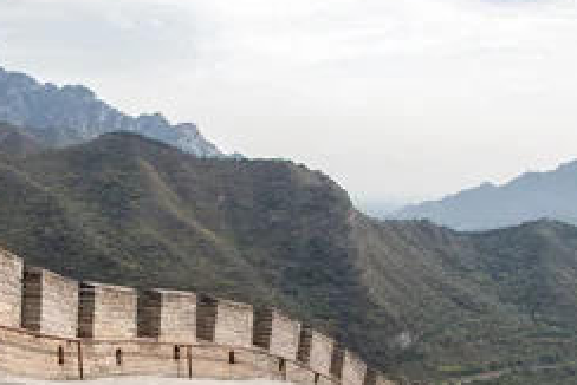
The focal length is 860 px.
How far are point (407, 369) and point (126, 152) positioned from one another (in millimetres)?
28849

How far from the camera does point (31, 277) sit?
10.7m

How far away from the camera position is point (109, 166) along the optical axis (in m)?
63.5

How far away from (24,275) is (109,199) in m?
48.7

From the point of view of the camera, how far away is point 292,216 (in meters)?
65.7

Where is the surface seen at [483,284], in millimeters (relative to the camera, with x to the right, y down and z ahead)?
(16685, 8140, 76047)

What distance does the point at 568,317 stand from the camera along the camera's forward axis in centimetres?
7331

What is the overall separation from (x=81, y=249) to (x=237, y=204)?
2037 centimetres

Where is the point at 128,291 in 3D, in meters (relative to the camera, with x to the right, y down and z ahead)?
(-2.39, 1.48, 12.58)

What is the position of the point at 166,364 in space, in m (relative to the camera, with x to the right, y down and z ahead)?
(-1.97, 2.79, 13.53)

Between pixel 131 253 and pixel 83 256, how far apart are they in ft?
12.2

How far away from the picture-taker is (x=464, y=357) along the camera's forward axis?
58092 mm

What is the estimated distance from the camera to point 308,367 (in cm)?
1732

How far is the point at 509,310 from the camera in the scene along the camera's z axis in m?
72.6

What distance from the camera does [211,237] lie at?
190ft

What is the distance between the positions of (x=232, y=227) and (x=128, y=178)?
850 centimetres

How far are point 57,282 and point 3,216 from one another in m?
41.2

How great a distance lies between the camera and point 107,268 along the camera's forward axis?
155 feet
